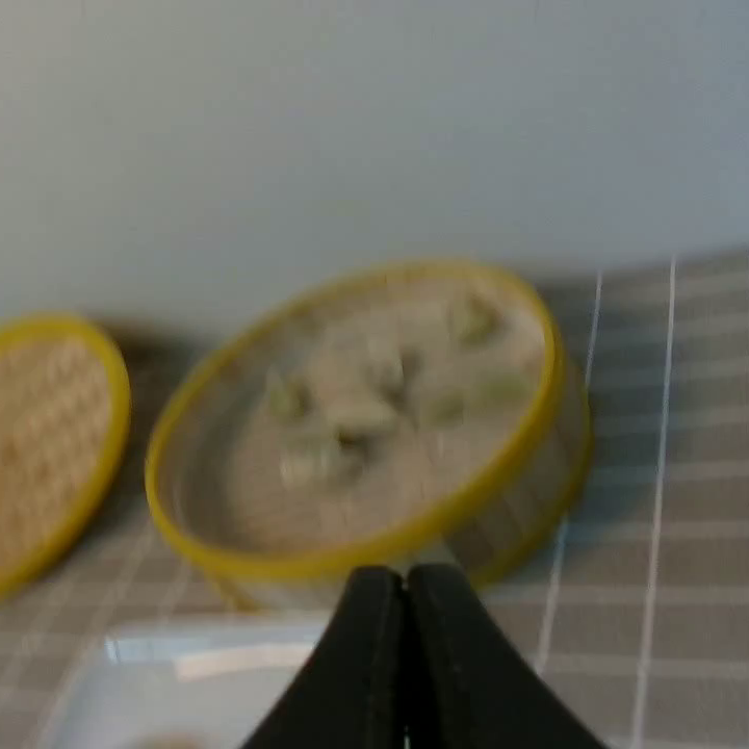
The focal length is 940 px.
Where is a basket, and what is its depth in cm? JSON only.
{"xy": [466, 508], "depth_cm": 45.4}
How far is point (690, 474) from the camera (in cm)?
49.3
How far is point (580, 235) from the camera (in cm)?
62.1
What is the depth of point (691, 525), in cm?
47.1
